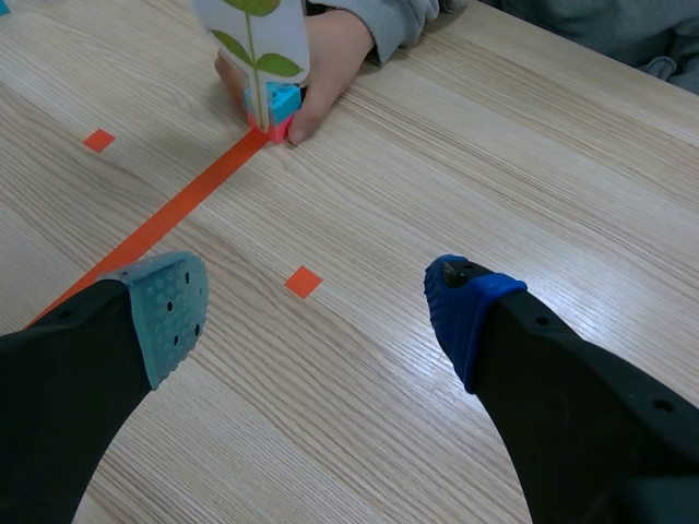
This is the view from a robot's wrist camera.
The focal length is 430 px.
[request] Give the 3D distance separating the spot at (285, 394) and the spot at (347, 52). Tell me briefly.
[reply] About 11.3 inches apart.
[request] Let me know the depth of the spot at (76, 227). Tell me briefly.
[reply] The depth is 12.4 inches.
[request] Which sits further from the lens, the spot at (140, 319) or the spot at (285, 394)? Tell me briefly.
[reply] The spot at (285, 394) is farther.
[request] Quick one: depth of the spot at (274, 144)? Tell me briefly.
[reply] Its depth is about 14.3 inches.
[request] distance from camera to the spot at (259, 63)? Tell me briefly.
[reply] About 11.5 inches from the camera.
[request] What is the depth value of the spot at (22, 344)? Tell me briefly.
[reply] The spot at (22, 344) sits about 2.8 inches away.
